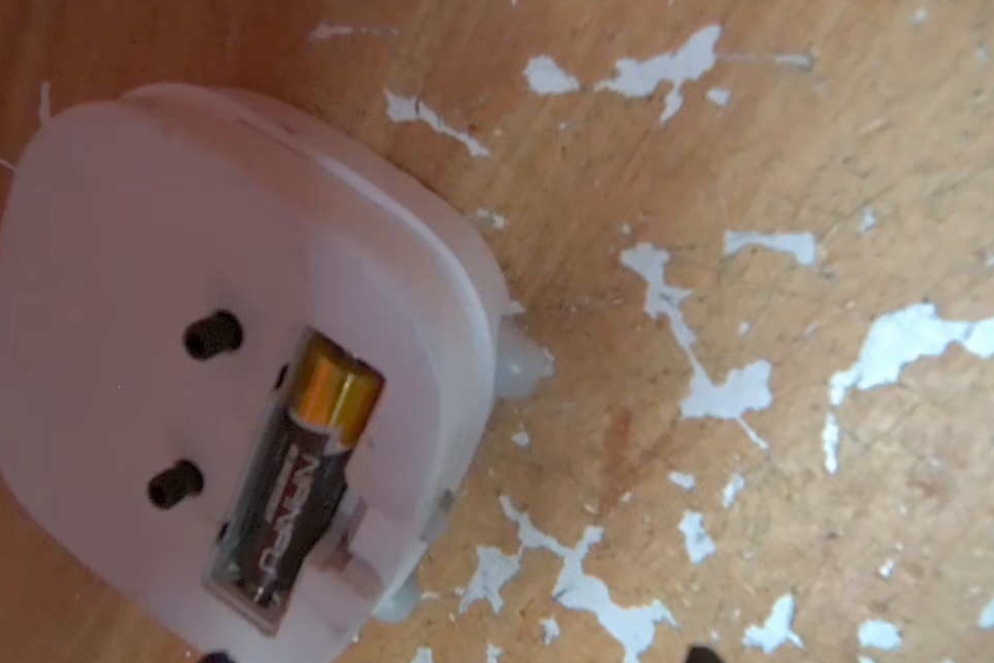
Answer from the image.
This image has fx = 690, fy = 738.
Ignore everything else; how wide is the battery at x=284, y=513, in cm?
1.6 centimeters.

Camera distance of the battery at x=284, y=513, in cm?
11.7 centimeters.

